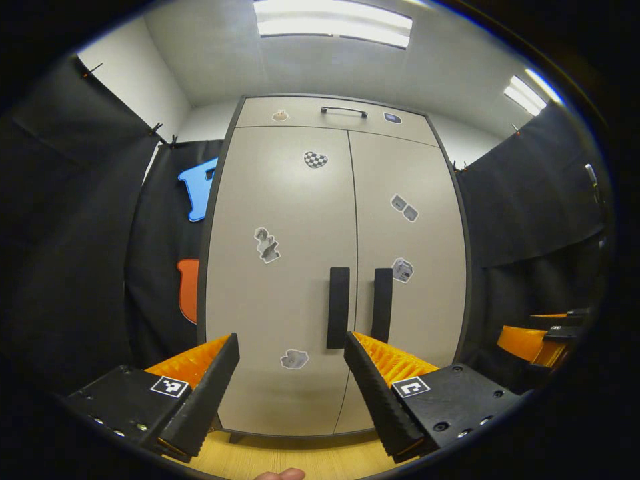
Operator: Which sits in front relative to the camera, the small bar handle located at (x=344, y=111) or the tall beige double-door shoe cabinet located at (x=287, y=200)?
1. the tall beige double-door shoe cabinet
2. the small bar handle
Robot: 1.
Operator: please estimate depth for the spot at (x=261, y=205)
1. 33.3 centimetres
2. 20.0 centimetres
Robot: 1.
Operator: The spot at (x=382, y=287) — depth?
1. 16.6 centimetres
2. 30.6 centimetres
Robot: 2.
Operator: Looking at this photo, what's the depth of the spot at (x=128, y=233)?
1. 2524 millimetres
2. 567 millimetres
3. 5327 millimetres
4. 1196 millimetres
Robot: 2.
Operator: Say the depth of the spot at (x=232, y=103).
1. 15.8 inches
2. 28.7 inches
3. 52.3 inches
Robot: 3.
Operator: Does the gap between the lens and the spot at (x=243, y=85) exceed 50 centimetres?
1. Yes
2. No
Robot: 1.
